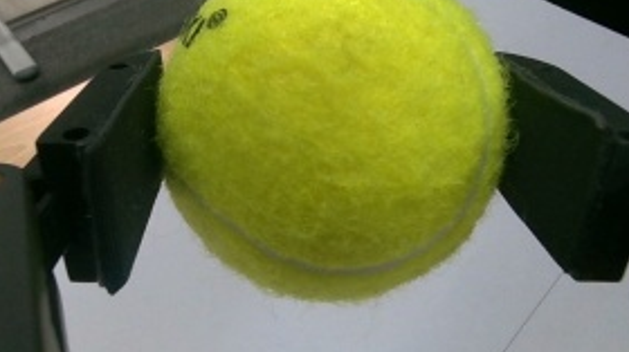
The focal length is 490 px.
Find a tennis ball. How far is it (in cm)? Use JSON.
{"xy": [333, 122], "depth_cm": 8.3}
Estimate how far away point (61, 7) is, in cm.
170.2
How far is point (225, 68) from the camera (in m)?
0.09
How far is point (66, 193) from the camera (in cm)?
7.7
